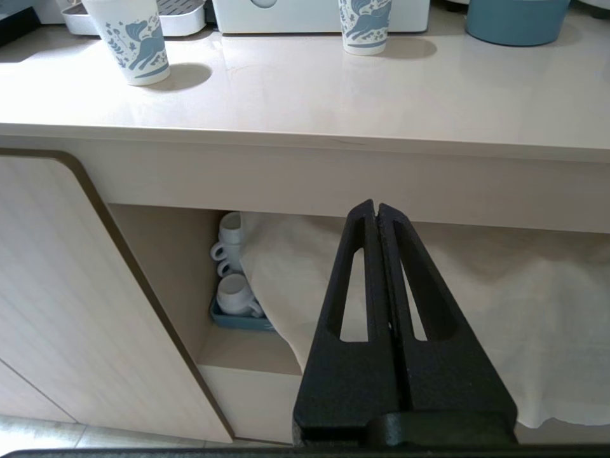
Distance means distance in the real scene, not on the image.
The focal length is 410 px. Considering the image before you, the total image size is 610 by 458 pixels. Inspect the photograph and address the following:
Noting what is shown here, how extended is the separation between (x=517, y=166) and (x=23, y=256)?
615 millimetres

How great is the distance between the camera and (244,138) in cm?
39.0

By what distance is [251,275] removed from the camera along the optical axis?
72.7cm

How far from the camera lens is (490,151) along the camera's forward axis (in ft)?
1.146

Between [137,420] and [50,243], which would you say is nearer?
[50,243]

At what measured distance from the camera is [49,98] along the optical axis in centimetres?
46.8

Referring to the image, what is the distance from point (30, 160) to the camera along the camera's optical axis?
455mm

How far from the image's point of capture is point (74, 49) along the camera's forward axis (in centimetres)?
57.2

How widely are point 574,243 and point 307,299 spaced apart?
434 mm

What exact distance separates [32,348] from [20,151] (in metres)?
0.495

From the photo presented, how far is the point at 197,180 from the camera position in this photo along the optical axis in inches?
17.44

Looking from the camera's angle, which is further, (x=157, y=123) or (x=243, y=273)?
(x=243, y=273)

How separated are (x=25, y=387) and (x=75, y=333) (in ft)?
1.225

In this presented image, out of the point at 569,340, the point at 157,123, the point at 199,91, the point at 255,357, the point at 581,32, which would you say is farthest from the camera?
the point at 255,357

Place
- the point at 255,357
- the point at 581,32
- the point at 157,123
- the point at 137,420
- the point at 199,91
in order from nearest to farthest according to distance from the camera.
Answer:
the point at 157,123 → the point at 199,91 → the point at 581,32 → the point at 255,357 → the point at 137,420

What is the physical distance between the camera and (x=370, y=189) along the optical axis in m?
0.405

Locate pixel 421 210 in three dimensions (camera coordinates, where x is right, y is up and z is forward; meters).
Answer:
(0.119, 0.019, 0.414)

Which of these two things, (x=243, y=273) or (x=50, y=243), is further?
(x=243, y=273)

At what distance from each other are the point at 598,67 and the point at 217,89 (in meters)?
0.420

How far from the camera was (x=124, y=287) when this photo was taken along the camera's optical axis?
0.592 metres

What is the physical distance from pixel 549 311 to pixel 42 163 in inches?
27.23

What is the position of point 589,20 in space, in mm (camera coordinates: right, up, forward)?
(393, 288, 542)

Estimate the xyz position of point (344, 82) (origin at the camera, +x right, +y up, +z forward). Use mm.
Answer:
(44, 157, 445)
